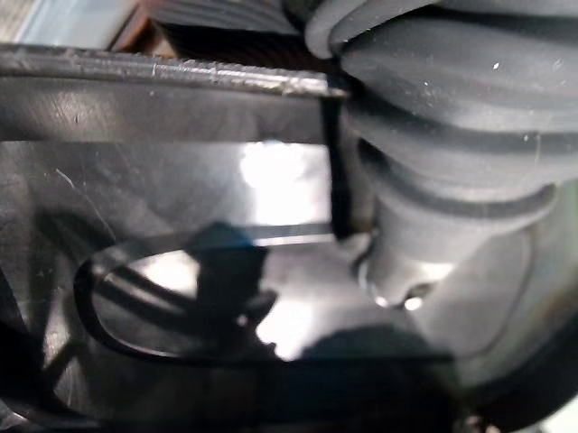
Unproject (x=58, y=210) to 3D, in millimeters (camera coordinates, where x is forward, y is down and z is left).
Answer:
(68, -3, 59)

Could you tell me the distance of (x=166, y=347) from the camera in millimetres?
88

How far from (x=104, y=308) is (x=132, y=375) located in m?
0.025

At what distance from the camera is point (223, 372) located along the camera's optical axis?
0.094 metres

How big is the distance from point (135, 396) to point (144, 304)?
3.4 centimetres

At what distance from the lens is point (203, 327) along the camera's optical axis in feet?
0.287

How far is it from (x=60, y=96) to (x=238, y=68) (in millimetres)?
35

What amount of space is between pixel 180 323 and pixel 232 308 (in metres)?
0.017

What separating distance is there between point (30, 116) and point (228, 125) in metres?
0.038

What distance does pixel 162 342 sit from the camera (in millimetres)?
87

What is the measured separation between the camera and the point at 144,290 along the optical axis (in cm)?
8.0

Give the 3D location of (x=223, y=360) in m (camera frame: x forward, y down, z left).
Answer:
(0.093, 0.047, 0.025)

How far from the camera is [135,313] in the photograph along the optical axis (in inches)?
3.22

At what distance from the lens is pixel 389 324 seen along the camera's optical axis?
0.101 m

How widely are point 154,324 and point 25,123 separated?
0.060 meters

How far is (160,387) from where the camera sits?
9.0cm

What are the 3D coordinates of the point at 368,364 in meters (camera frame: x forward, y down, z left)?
(0.104, 0.054, -0.027)

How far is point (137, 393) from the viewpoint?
89 millimetres
